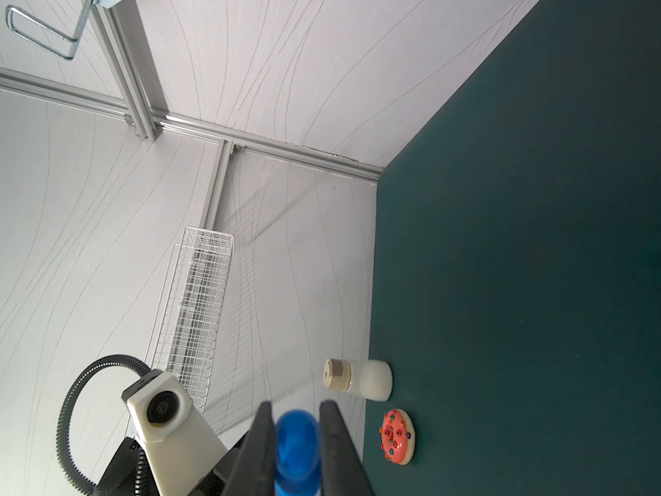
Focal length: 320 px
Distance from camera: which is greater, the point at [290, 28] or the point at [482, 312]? The farther one is the point at [290, 28].
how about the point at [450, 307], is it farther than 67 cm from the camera Nope
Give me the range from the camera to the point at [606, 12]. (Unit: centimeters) The camera is 33.2 cm from the point at [606, 12].
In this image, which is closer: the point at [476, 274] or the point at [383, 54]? Pretty sure it's the point at [476, 274].
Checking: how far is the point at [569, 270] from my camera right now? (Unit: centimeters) It's about 31.8 cm away.
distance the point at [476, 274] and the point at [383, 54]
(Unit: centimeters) Estimated: 35.0 cm.
